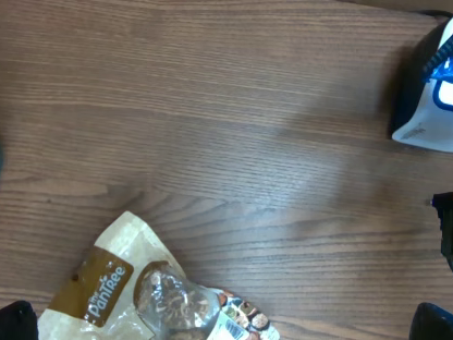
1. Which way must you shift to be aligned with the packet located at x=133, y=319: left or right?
From what I can see, left.
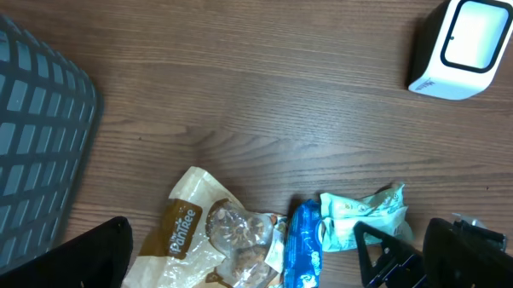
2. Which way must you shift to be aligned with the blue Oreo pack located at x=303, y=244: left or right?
From what I can see, right.
